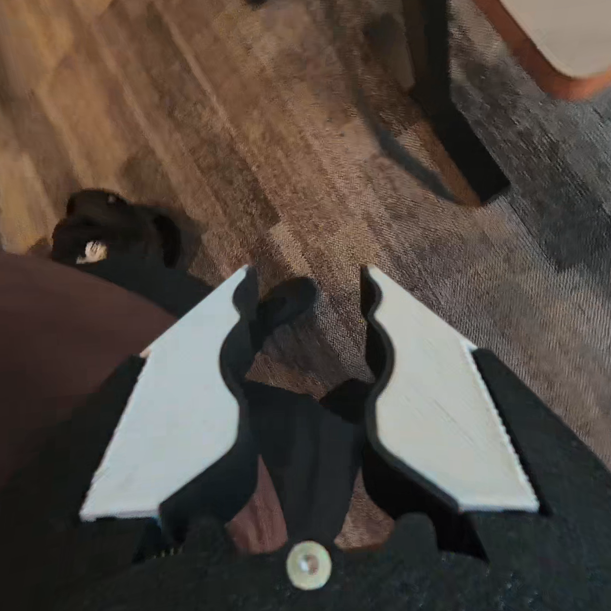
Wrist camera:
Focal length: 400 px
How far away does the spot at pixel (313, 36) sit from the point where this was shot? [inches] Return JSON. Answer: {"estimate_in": 44.4}
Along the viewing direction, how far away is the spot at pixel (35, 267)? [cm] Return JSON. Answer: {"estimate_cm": 27.3}
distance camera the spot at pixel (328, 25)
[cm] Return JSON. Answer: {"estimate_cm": 111.2}
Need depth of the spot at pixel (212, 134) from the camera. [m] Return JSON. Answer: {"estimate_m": 1.239}
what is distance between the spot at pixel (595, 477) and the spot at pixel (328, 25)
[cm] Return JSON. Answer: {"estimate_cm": 132.1}
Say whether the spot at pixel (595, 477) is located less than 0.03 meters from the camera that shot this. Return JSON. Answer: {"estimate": false}
